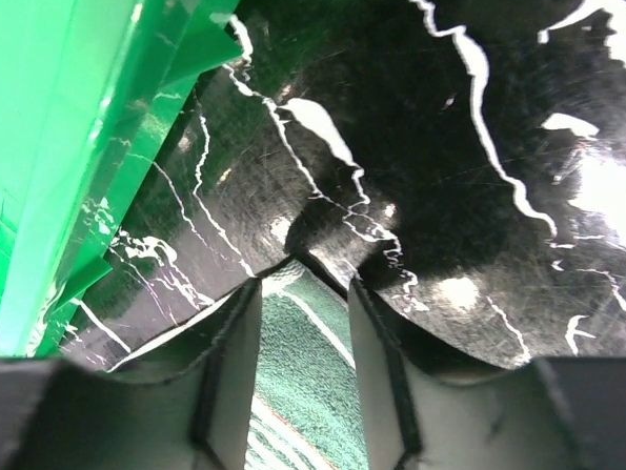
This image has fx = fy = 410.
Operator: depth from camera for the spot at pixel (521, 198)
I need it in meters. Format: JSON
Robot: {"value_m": 0.111}
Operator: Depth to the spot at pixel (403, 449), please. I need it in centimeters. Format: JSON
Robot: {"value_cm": 6.5}
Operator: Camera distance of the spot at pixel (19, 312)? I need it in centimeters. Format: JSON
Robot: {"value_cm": 12.3}
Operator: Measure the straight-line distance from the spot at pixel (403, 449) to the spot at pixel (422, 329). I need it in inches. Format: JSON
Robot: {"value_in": 1.4}
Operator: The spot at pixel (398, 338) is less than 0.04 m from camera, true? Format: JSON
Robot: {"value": false}
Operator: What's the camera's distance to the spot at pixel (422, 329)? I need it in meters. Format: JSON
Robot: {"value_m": 0.096}
